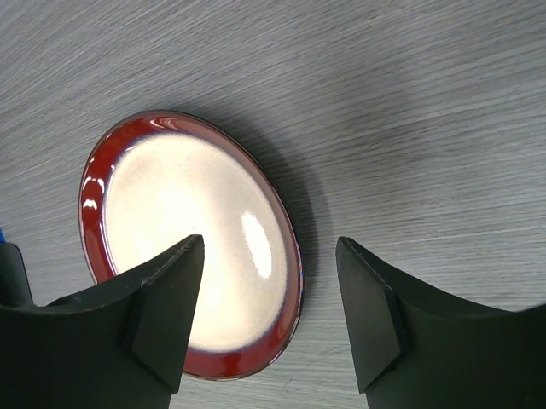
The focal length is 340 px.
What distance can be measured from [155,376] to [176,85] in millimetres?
194

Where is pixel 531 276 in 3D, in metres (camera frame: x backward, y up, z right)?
(-0.165, -0.036, 0.129)

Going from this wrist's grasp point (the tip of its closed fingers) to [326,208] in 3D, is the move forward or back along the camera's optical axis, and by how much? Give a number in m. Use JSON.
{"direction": "forward", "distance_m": 0.055}

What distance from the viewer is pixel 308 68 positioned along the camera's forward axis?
0.620 ft

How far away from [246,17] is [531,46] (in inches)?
5.74

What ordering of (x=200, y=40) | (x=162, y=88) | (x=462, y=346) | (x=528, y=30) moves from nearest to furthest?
(x=462, y=346) < (x=528, y=30) < (x=200, y=40) < (x=162, y=88)

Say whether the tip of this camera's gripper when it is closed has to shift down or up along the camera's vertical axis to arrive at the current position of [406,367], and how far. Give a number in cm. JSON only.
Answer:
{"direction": "down", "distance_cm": 1.8}

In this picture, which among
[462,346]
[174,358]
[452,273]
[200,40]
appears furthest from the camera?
[200,40]

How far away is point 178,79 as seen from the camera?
0.750 feet

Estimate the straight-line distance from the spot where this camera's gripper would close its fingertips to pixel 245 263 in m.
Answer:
0.086

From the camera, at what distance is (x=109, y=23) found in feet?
0.799

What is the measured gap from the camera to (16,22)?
28.7cm

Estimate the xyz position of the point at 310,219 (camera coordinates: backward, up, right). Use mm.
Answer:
(-210, -10, 22)

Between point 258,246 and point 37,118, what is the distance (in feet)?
0.819

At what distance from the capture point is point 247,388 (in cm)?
27.0

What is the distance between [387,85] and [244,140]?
9.2 centimetres

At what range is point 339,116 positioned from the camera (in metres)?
0.188

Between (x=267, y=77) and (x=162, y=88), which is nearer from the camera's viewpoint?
(x=267, y=77)

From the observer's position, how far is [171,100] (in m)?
0.235

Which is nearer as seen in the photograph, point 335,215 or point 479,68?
point 479,68

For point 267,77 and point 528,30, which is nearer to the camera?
point 528,30

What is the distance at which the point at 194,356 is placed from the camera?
0.861ft

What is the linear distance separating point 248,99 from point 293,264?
10.6cm

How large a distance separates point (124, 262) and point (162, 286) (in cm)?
21.6

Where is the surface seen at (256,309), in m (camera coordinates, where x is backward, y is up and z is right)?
(-0.236, -0.075, -0.013)

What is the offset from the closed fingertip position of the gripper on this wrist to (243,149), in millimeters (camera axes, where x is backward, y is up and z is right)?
(-44, 50, -15)

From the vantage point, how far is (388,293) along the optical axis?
0.084 metres
